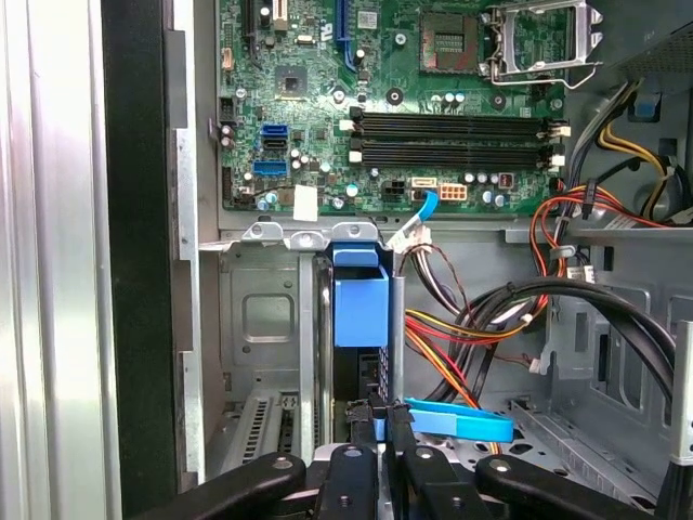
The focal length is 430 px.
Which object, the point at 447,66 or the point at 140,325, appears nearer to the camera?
the point at 140,325

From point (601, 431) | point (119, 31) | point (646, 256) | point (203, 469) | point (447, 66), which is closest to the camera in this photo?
point (119, 31)

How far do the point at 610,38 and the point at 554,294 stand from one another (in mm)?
172

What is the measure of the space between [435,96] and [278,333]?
20.7 centimetres

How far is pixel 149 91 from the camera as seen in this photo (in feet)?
0.45

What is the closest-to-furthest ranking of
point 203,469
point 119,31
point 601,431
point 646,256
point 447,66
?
point 119,31
point 203,469
point 646,256
point 601,431
point 447,66

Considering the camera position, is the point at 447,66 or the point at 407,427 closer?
the point at 407,427

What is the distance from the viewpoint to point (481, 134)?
0.998 ft

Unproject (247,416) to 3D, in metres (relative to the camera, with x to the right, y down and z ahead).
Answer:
(-0.065, 0.099, 0.279)

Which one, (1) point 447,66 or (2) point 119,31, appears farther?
(1) point 447,66

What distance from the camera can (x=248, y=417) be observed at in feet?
0.91

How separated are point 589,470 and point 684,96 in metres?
0.29

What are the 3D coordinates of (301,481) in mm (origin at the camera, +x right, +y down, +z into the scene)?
(-11, 53, 104)

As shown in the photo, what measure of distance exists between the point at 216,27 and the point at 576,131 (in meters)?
0.28

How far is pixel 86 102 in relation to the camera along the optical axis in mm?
303

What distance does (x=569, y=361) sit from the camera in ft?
0.93

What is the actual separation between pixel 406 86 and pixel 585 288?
0.588 feet

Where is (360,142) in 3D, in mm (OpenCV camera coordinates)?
(9, -81, 284)

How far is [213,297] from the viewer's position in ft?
0.98

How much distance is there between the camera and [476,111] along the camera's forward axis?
0.31 metres

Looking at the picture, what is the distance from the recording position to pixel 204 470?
6.15 inches

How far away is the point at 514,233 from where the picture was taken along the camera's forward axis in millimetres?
322
